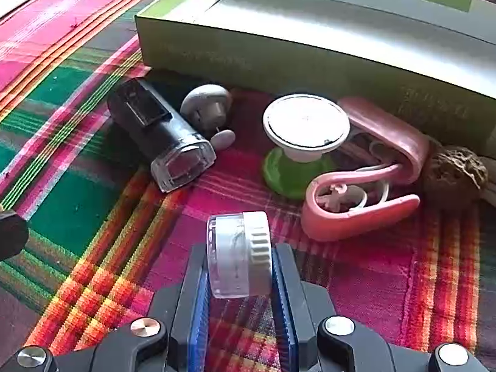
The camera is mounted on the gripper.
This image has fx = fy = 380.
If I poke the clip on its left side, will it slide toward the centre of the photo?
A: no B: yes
A
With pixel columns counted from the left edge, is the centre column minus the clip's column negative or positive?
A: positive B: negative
B
